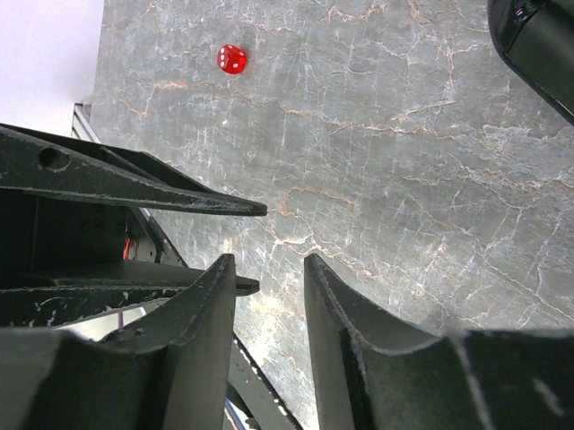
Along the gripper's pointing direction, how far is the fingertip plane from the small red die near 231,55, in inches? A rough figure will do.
9 inches.
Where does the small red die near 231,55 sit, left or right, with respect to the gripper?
Left.
